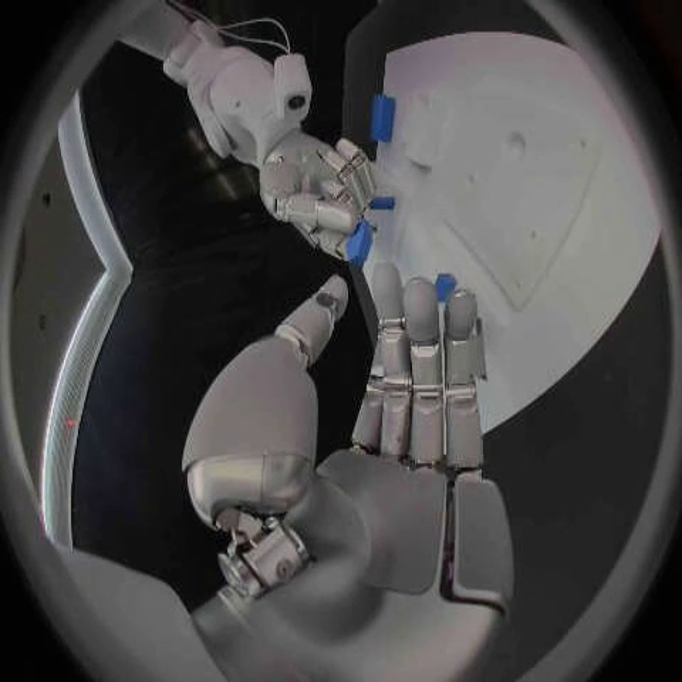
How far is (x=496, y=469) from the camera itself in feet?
0.433

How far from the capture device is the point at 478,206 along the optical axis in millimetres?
116

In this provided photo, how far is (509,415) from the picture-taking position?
11.7 centimetres

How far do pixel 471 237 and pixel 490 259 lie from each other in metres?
0.026

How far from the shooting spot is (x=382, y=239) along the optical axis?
0.299 meters

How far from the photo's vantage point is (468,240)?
0.442ft

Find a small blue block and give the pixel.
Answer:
[357,242]

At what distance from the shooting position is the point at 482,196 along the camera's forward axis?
0.109 m

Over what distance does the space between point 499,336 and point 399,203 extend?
189 millimetres

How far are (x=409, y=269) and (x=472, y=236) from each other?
4.36 inches

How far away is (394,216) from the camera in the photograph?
25.2 cm

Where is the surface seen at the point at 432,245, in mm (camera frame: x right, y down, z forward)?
(94, -83, 185)

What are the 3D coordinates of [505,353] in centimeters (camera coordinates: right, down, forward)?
(12.4, 0.7, 11.7)

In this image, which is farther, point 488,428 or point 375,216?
point 375,216

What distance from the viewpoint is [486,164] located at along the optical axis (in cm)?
9.6
